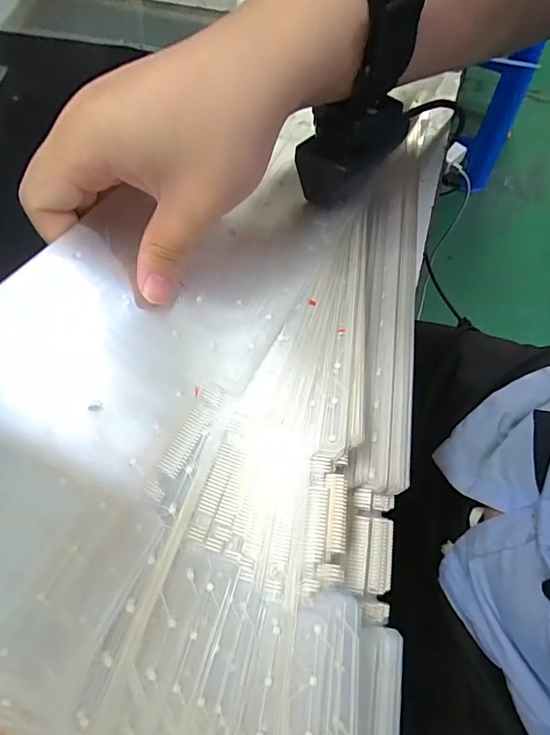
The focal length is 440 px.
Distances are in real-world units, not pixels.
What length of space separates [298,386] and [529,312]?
1.74 m

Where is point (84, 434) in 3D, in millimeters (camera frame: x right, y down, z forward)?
(-82, 29, 187)

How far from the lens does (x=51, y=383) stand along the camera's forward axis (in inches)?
7.23

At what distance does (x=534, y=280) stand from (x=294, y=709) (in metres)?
1.78

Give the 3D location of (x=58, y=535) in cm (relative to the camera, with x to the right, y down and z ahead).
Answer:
(-8.5, 6.6, 17.1)

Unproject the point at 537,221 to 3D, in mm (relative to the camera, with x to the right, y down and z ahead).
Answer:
(901, -500, 1539)

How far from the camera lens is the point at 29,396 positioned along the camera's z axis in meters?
0.18

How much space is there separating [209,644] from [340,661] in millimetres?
54

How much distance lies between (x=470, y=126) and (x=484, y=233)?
1.339 ft

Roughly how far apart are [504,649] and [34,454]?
38.4cm

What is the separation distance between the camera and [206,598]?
18.6 centimetres

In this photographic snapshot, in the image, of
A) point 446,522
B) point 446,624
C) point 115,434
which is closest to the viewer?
point 115,434

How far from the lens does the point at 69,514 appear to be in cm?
17.5

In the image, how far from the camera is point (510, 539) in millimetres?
345

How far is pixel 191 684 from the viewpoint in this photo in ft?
0.57

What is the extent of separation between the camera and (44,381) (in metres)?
0.18

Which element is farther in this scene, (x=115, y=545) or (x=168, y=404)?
(x=168, y=404)

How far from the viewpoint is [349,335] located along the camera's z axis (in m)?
0.23

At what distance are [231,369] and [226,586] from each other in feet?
0.32

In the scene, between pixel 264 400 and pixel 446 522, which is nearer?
pixel 264 400

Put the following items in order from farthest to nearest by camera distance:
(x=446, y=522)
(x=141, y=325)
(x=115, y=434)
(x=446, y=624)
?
(x=446, y=522)
(x=446, y=624)
(x=141, y=325)
(x=115, y=434)

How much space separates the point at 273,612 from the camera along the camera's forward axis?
0.616 ft

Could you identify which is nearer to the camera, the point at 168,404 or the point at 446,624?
the point at 168,404
